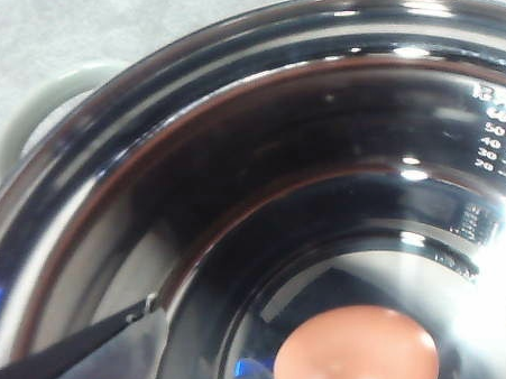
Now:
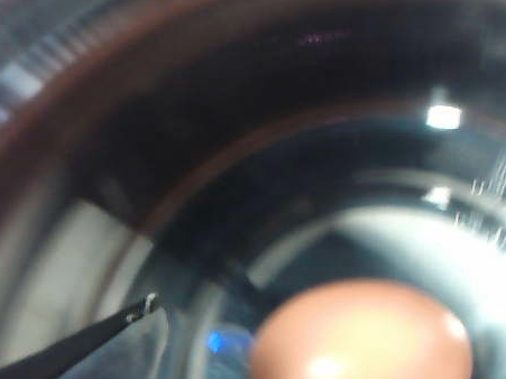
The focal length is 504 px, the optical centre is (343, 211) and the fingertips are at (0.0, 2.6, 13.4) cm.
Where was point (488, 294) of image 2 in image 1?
[455, 316]
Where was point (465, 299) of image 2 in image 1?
[437, 321]
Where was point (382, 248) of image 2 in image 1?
[372, 279]
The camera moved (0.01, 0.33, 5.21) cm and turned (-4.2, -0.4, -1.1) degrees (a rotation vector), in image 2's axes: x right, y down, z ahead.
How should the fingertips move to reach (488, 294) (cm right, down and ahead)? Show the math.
Match in image 1: (455, 316)
Lens distortion: small
Corrected for the turn = (455, 316) rotated by (4.2, 0.4, 1.1) degrees = (456, 280)
Parallax in x = 456 − 488 = -32 px
Pixels from centre = 456 − 343 = 113 px
Depth = (focal length × move right − pixels from centre × move ahead) ÷ parallax = (504 × 0.01 − 113 × 5.21) ÷ (-32) = (5.04 − 588.73) ÷ (-32) = -583.69 ÷ (-32) = 18.2 cm
Right of the camera = (x − centre x) × depth ÷ focal length = (488 − 343) × 18.2 ÷ 504 = 5.2 cm
Down from the camera = (y − centre y) × depth ÷ focal length = (294 − 211) × 18.2 ÷ 504 = 3.0 cm
From the fingertips = (right, down, depth) − fingertips = (5.2, 3.0, 18.2) − (0.0, 2.6, 13.4) = (5.2, 0.4, 4.8) cm
Would closing now pinch that exact spot? no
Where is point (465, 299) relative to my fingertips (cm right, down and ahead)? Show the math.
Match in image 1: (437, 321)
Lens distortion: small
Corrected for the turn = (437, 321) rotated by (4.2, 0.4, 1.1) degrees = (438, 285)
Parallax in x = 438 − 465 = -27 px
Pixels from centre = 438 − 343 = 95 px
Depth = (focal length × move right − pixels from centre × move ahead) ÷ parallax = (504 × 0.01 − 95 × 5.21) ÷ (-27) = (5.04 − 494.95) ÷ (-27) = -489.91 ÷ (-27) = 18.1 cm
Right of the camera = (x − centre x) × depth ÷ focal length = (465 − 343) × 18.1 ÷ 504 = 4.4 cm
Down from the camera = (y − centre y) × depth ÷ focal length = (299 − 211) × 18.1 ÷ 504 = 3.2 cm
From the fingertips = (right, down, depth) − fingertips = (4.4, 3.2, 18.1) − (0.0, 2.6, 13.4) = (4.4, 0.6, 4.7) cm
Would closing now pinch that exact spot? no
